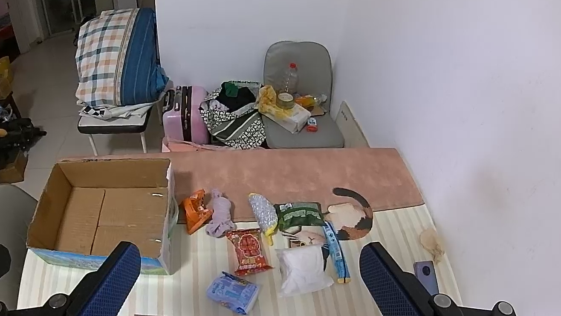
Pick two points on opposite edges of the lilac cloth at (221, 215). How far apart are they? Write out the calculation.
Real span ~ 10.2 cm
Opposite edges: (218, 238), (225, 197)
Apparent span = sqrt((225 - 218)**2 + (238 - 197)**2) = 42 px
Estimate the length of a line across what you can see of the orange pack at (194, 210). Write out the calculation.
Real span ~ 7.9 cm
Opposite edges: (189, 196), (202, 227)
Apparent span = sqrt((202 - 189)**2 + (227 - 196)**2) = 34 px
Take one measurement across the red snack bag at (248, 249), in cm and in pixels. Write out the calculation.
Real span ~ 10.2 cm
Opposite edges: (243, 230), (254, 273)
Apparent span = sqrt((254 - 243)**2 + (273 - 230)**2) = 44 px
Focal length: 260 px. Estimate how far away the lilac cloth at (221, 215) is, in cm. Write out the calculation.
Distance = focal length * real span / apparent span = 260 * 10.2 / 42 = 63.1 cm
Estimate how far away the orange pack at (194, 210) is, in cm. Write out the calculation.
Distance = focal length * real span / apparent span = 260 * 7.9 / 34 = 60.4 cm
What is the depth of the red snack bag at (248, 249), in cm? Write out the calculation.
Distance = focal length * real span / apparent span = 260 * 10.2 / 44 = 60.3 cm
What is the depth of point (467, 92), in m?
0.519
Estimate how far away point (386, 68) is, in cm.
91.8
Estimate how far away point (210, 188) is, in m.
0.708
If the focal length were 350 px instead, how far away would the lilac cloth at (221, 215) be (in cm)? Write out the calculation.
Distance = focal length * real span / apparent span = 350 * 10.2 / 42 = 85.0 cm
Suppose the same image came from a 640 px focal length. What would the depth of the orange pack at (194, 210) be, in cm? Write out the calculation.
Distance = focal length * real span / apparent span = 640 * 7.9 / 34 = 148.7 cm
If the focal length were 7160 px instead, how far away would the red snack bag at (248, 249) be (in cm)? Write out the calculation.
Distance = focal length * real span / apparent span = 7160 * 10.2 / 44 = 1659.8 cm
